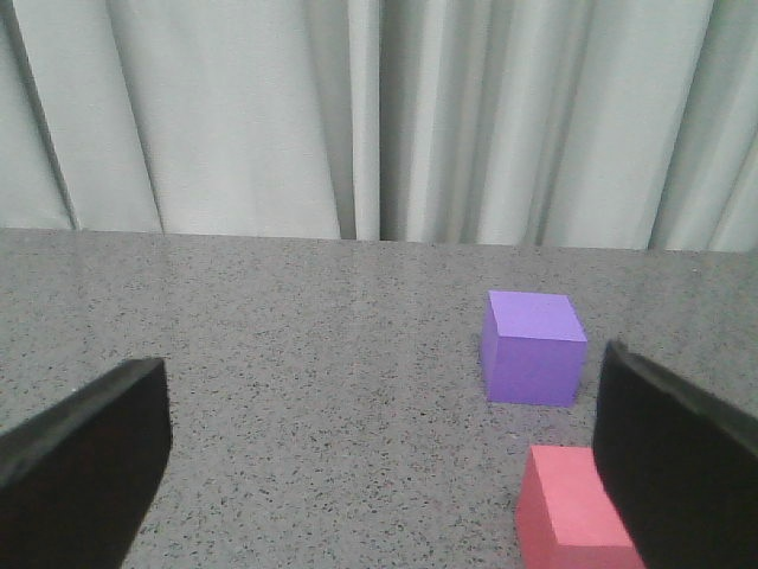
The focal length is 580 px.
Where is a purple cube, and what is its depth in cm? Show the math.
Position in the image: (533, 334)
Edges: (529, 403), (537, 293)
Apparent span = √((537 - 529)² + (403 - 293)²) = 110 px
True span ≈ 8.2 cm
Depth = focal length · true span / apparent span = 580 · 8.2 / 110 = 43.2 cm
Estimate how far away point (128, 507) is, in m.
0.08
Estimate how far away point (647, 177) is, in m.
0.62
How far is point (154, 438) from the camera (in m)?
0.09
